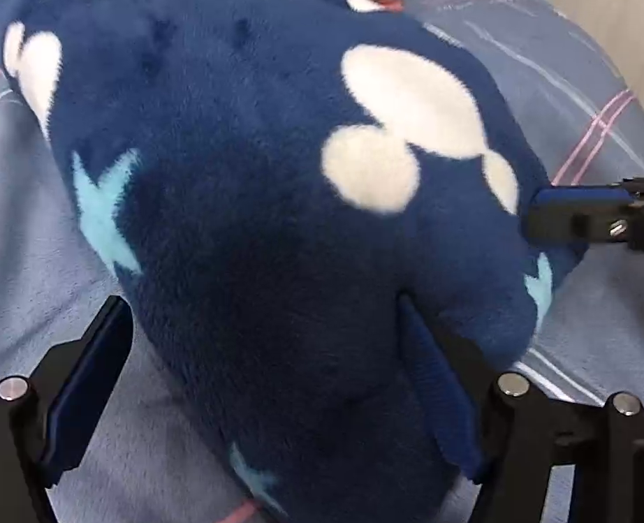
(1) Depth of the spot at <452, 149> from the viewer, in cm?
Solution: Roughly 13.9 cm.
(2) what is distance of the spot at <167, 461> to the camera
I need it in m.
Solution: It's roughly 0.139 m from the lens.
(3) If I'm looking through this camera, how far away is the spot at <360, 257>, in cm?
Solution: The camera is 11.8 cm from the spot at <360, 257>.
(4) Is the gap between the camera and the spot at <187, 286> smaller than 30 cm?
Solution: Yes
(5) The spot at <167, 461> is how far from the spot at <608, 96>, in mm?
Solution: 591 mm or so.
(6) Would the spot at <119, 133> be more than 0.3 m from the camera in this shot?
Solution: No
